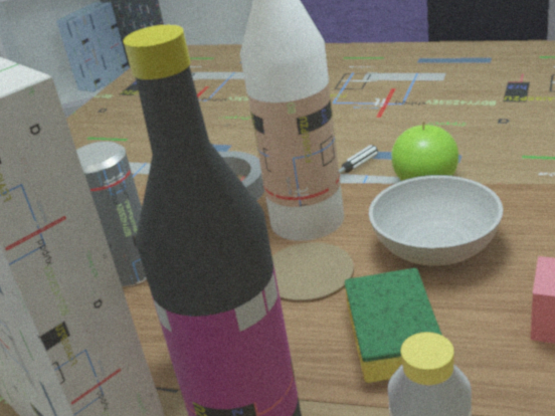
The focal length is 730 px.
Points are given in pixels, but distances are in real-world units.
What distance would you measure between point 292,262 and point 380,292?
0.386 ft

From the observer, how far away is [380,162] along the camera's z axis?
2.730 ft

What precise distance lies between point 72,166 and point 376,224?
358 mm

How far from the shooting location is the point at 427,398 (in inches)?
16.53

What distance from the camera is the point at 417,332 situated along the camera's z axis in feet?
1.797

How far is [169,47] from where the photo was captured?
354mm

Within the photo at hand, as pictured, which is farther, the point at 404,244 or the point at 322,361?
the point at 404,244

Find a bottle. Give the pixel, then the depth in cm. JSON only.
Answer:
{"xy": [429, 399], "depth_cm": 42.0}

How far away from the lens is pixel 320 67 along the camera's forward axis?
64.2 centimetres

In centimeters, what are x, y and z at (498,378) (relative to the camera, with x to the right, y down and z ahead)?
(16.3, 12.6, 53.4)

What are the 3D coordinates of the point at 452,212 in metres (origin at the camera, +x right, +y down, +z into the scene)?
(0.170, 0.004, 0.702)

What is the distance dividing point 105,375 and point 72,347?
0.034 meters

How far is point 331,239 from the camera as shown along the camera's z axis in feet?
2.345

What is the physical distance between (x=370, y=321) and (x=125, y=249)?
24.2cm

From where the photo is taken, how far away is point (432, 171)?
72.9 cm

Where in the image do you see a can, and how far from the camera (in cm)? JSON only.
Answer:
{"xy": [115, 205], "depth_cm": 64.6}

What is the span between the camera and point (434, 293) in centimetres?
62.4

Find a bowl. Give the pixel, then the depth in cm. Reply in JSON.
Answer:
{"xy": [435, 219], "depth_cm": 70.6}
